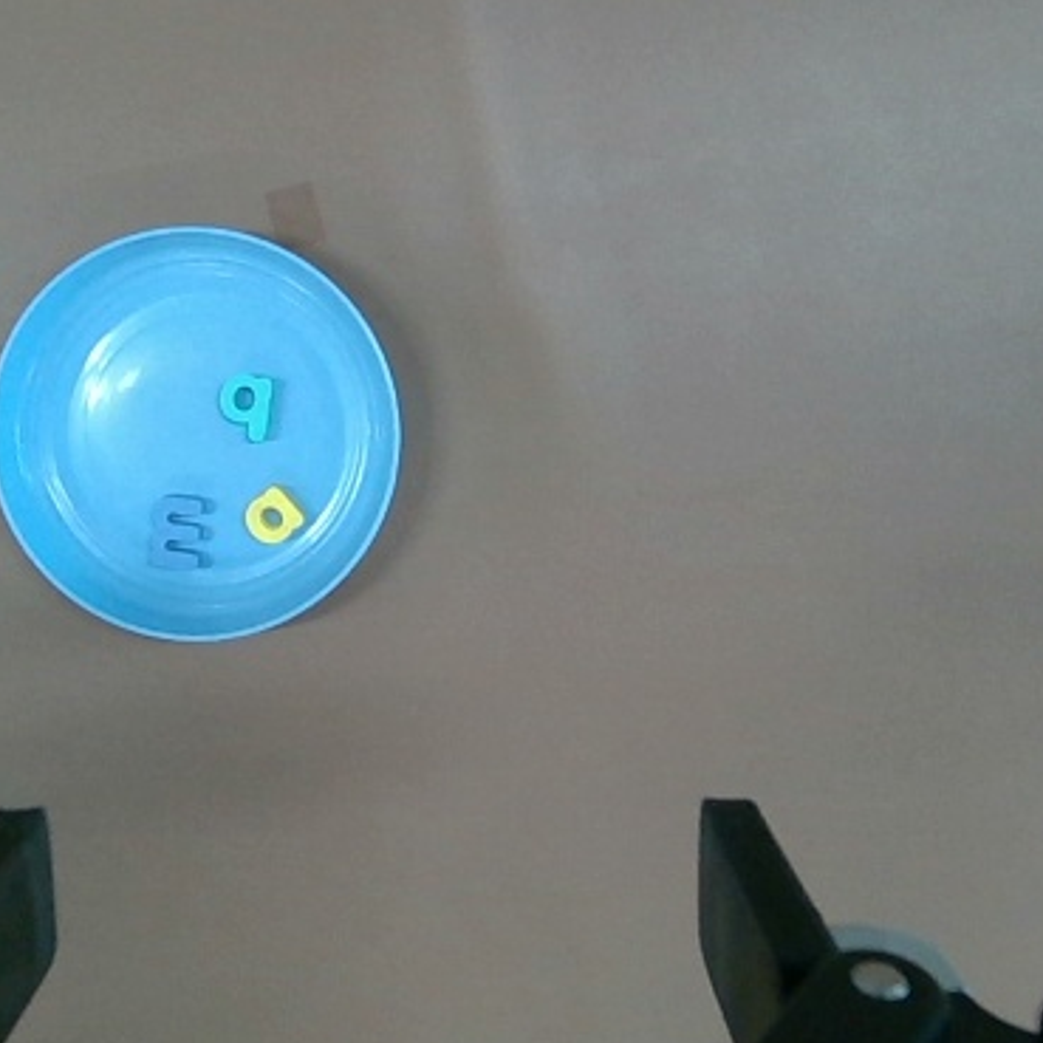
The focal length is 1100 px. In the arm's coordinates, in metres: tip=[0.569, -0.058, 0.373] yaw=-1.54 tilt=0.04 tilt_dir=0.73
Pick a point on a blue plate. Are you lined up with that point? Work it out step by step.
Blue plate: pixel (86, 425)
Going straight down, the gripper lands at: (451, 492)
Error right in the image ≈ -0.180 m
Error up in the image ≈ 0.037 m
Image right, in the arm's axes = (cos(yaw), sin(yaw)) = (cos(-1.54), sin(-1.54)) = (0.031, -1.000)
Image up, in the arm's axes = (-sin(yaw), cos(yaw)) = (1.000, 0.031)
Move = error right × image right + error up × image up = -0.180 × (0.031, -1.000) + 0.037 × (1.000, 0.031) = (0.031, 0.181) m
New position = tip + move = (0.569, -0.058) + (0.031, 0.181) = (0.600, 0.123) m
Distance to move = √(0.031² + 0.181²) = 0.184 m
Lined up (within 0.02 m)? 0.184 ≥ 0.02, so no
